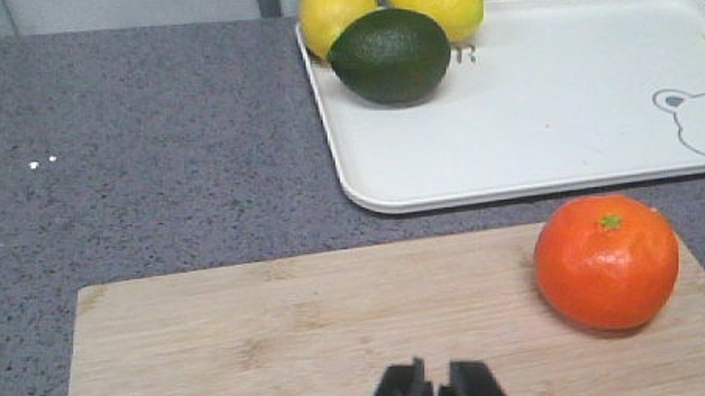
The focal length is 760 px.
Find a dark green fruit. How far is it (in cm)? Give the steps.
Pixel: (390, 55)
Opposite edges: (358, 94), (427, 15)
Size in the image = sqrt((427 - 358)^2 + (94 - 15)^2) = 105 px
True size: about 7.3 cm
Distance from the camera = focal length * true size / size in the image = 760 * 7.3 / 105 = 52.8 cm
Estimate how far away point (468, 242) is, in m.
0.433
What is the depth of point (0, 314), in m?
0.393
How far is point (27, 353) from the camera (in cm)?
37.6
